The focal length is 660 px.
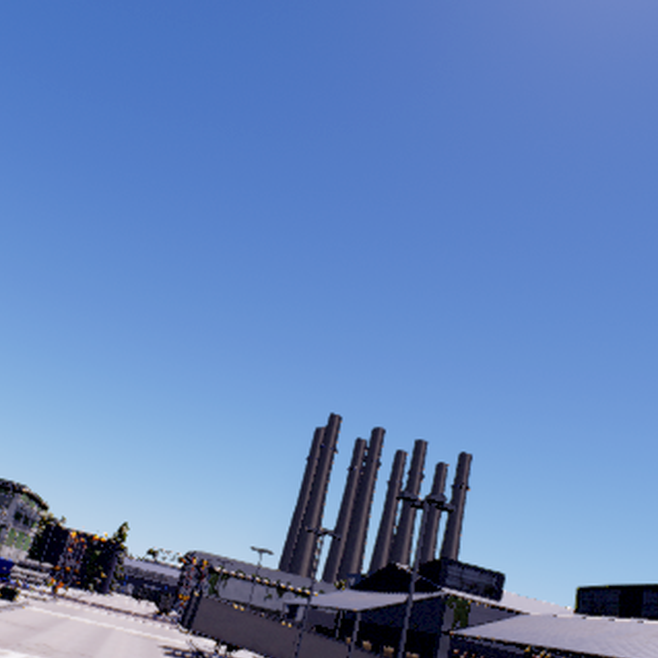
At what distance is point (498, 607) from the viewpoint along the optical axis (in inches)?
1685

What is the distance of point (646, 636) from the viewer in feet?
97.2

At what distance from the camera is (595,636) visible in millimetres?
31497

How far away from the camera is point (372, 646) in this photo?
52.0m

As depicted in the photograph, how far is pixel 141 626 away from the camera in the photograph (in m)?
66.1

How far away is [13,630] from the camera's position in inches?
1390

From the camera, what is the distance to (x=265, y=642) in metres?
45.5

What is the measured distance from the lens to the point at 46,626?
42.1 m
